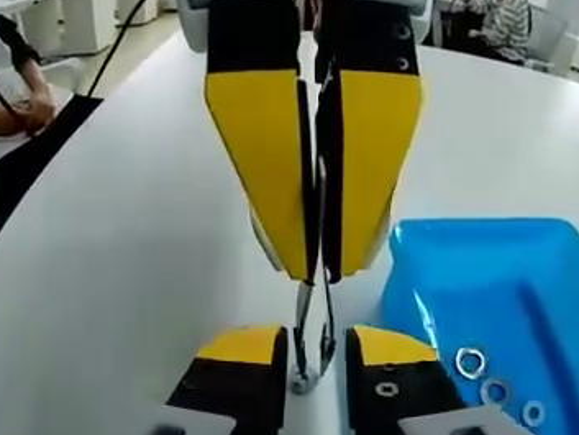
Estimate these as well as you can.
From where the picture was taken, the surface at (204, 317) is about 17.3cm away.
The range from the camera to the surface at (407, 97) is 7.3cm.
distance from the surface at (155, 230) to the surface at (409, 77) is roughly 18.6cm
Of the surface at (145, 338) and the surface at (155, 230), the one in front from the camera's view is the surface at (145, 338).
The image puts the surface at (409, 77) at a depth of 7.3cm.
